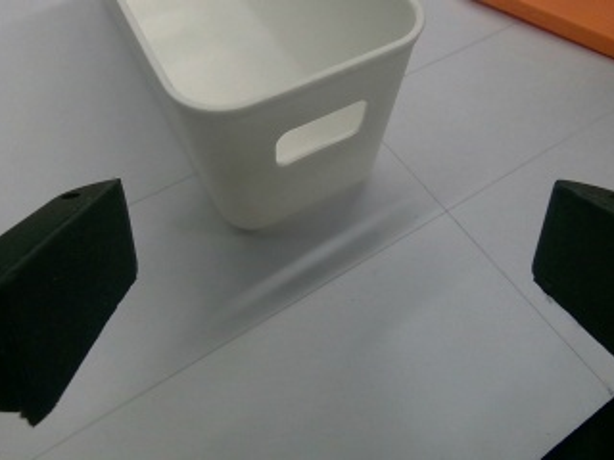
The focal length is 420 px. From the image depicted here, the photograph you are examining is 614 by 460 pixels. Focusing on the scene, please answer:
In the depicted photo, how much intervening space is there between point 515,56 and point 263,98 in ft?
0.732

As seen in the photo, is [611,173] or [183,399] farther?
[611,173]

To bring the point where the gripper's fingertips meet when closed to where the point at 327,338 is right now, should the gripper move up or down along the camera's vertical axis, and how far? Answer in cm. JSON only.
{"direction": "down", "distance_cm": 5.3}

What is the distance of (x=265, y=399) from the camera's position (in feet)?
0.573

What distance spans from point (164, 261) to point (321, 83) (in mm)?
120

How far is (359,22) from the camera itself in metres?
0.185

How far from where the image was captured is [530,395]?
0.175 meters

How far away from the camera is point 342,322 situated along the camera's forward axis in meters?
0.190

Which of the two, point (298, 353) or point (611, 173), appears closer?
point (298, 353)

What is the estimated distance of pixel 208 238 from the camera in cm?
21.2

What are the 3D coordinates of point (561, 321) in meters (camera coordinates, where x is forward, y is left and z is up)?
(0.191, -0.117, -0.042)

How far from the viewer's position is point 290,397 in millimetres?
175

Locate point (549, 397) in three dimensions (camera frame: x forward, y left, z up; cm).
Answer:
(17.5, -10.3, -7.1)

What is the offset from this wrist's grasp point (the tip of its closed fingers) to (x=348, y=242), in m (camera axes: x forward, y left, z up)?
(0.103, -0.016, -0.011)

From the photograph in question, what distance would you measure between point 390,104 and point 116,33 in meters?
0.223

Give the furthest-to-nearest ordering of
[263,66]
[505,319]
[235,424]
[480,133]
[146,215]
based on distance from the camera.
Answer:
[263,66]
[480,133]
[146,215]
[505,319]
[235,424]

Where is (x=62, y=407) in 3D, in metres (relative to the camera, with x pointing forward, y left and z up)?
(0.173, 0.103, -0.075)

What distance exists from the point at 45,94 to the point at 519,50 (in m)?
0.311

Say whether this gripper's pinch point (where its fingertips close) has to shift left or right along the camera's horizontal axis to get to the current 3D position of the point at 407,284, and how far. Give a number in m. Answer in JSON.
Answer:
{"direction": "right", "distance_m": 0.043}

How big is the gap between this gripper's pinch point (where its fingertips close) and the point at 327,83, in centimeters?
5.5

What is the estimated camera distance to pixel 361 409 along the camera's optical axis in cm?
17.3

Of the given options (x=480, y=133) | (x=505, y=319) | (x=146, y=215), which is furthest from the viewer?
(x=480, y=133)

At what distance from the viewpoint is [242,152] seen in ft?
0.491

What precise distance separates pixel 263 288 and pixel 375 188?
0.266ft

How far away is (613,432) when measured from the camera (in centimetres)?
16.8

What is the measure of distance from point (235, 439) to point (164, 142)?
165 millimetres
